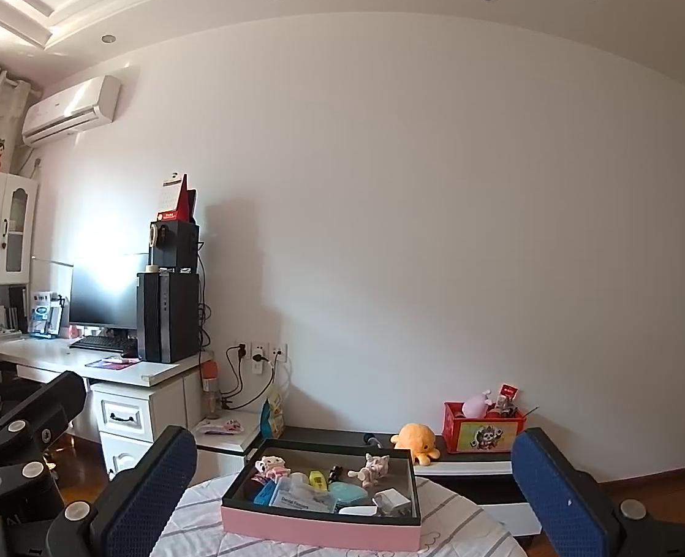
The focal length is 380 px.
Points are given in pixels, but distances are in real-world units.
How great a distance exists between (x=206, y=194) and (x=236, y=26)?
108.9 cm

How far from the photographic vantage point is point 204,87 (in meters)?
1.809

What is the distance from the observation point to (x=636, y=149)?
1571mm

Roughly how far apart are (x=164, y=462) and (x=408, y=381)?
1.624 meters

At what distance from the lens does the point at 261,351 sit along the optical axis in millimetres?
1685

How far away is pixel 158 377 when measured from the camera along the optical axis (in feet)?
4.039

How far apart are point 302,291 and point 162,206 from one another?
2.446 feet

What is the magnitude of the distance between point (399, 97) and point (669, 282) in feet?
5.812

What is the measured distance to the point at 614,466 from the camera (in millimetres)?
1490

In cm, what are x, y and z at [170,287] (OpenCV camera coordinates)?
(-68.5, 2.0, 139.5)

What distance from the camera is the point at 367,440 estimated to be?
1.445 m

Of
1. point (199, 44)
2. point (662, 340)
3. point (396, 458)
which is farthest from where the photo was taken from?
point (199, 44)

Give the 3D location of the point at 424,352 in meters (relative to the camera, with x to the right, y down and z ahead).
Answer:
(0.362, 0.324, 1.623)

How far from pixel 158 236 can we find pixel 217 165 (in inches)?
20.53

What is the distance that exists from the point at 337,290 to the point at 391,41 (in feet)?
4.448

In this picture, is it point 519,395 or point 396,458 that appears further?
point 519,395

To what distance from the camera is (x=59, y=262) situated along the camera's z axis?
182.3 cm

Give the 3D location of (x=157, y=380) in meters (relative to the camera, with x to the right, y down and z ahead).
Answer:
(-0.674, 0.352, 1.219)

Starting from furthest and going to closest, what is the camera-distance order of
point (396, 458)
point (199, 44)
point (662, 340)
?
1. point (199, 44)
2. point (662, 340)
3. point (396, 458)

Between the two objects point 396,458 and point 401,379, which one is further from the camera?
point 401,379

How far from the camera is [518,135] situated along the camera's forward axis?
1644 mm

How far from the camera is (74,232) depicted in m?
1.843

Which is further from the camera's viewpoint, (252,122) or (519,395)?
(252,122)
